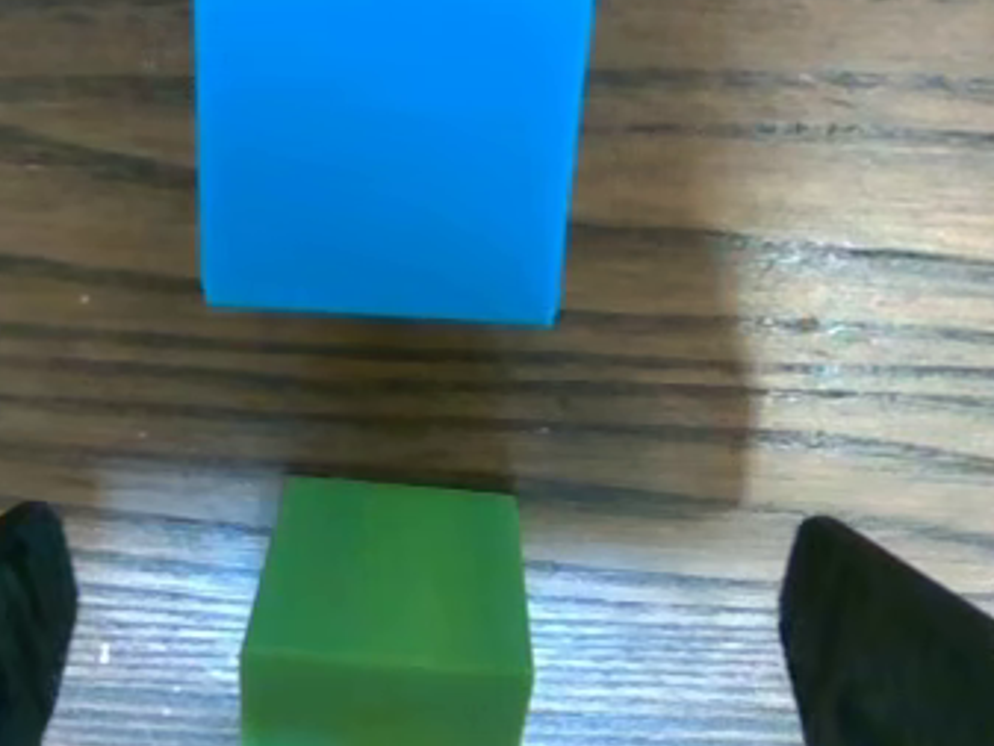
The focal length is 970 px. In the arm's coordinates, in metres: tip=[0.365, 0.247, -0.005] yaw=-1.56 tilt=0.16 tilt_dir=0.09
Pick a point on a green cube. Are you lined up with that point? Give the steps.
Green cube: pixel (387, 588)
Where the gripper would land: (423, 560)
Gap right in the image: about -0.003 m
Gap up in the image: about 0.002 m
Image right, in the arm's axes = (cos(yaw), sin(yaw)) = (cos(-1.56), sin(-1.56)) = (0.011, -1.000)
Image up, in the arm's axes = (-sin(yaw), cos(yaw)) = (1.000, 0.011)
Move = gap right * image right + gap up * image up = -0.003 * (0.011, -1.000) + 0.002 * (1.000, 0.011) = (0.002, 0.003) m
Goal = tip + move = (0.365, 0.247) + (0.002, 0.003) = (0.367, 0.250) m
Distance to move = sqrt(0.002^2 + 0.003^2) = 0.004 m
Lined up (within 0.02 m)? 0.004 < 0.02, so yes
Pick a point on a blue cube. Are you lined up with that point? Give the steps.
Blue cube: pixel (387, 119)
Where the gripper would land: (423, 560)
Gap right in the image: about -0.003 m
Gap up in the image: about 0.049 m
Image right, in the arm's axes = (cos(yaw), sin(yaw)) = (cos(-1.56), sin(-1.56)) = (0.011, -1.000)
Image up, in the arm's axes = (-sin(yaw), cos(yaw)) = (1.000, 0.011)
Move = gap right * image right + gap up * image up = -0.003 * (0.011, -1.000) + 0.049 * (1.000, 0.011) = (0.049, 0.004) m
Goal = tip + move = (0.365, 0.247) + (0.049, 0.004) = (0.414, 0.251) m
Distance to move = sqrt(0.049^2 + 0.004^2) = 0.049 m
Lined up (within 0.02 m)? 0.049 >= 0.02, so no
